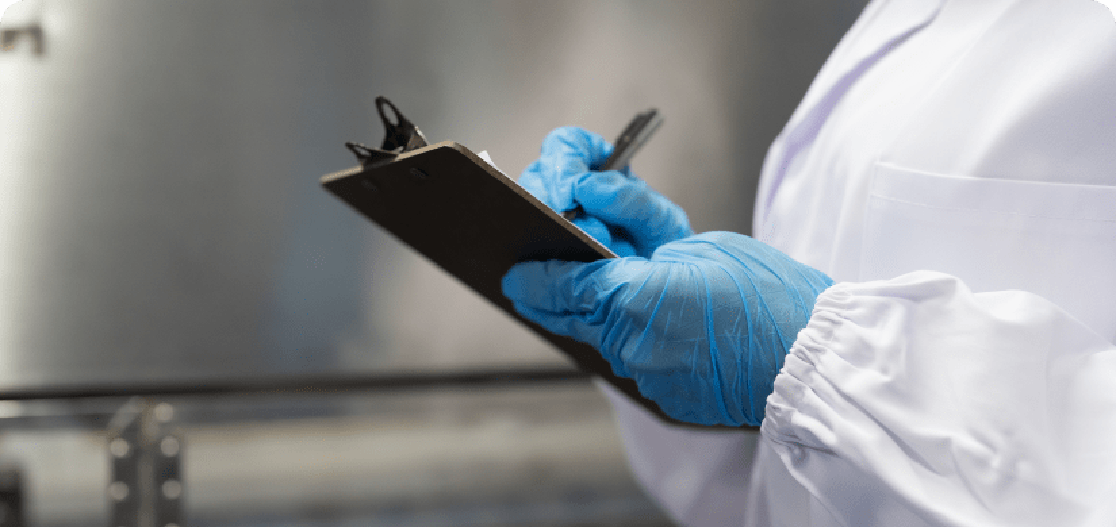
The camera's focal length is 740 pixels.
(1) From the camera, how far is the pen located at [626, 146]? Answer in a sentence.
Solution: The camera is separated from the pen located at [626, 146] by 52.8 centimeters.
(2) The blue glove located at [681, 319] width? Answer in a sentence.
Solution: The real-world width of the blue glove located at [681, 319] is close to 9.8 centimeters.
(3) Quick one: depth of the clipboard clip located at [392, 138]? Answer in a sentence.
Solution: The distance between the lens and the clipboard clip located at [392, 138] is 43.5 centimeters.
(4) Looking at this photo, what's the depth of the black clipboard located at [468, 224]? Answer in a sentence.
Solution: By my estimate, the black clipboard located at [468, 224] is 42.8 centimeters from the camera.
